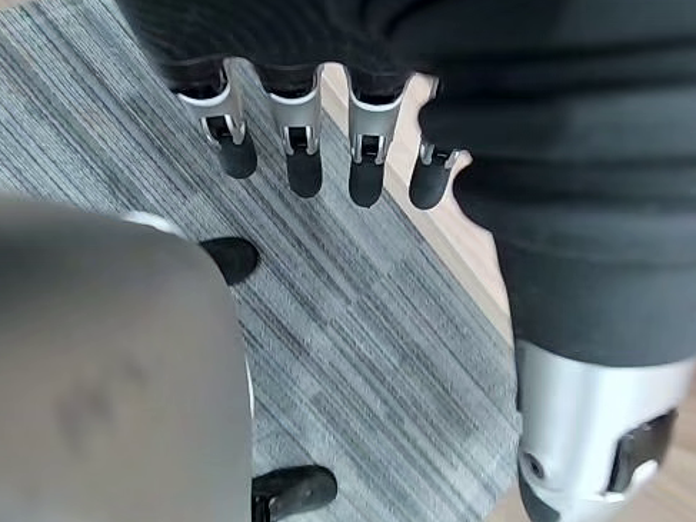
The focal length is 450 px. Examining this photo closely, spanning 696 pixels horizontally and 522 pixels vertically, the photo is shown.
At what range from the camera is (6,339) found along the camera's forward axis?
101mm

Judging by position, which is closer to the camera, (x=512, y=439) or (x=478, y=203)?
(x=478, y=203)

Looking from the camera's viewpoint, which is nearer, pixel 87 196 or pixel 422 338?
pixel 87 196

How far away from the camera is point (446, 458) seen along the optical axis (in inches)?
26.32

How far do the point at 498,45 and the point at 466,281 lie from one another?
0.648 metres

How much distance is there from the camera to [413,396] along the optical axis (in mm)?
666

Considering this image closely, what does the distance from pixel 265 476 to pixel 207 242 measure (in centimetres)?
33.8

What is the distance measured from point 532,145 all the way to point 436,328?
2.140 ft

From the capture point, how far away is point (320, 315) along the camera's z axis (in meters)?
0.645

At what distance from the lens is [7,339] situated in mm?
101

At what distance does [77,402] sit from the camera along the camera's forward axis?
0.348 ft

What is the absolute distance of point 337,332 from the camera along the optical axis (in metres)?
0.649

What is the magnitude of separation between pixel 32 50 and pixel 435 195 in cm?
64.8

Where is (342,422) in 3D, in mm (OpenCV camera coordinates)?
(-9, 238, 638)

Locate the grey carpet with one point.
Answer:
(353, 352)

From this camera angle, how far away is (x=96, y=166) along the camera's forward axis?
1.952 ft

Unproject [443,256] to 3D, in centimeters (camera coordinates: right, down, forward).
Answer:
(14.3, -0.5, 68.1)

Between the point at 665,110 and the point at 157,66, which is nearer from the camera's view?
the point at 665,110
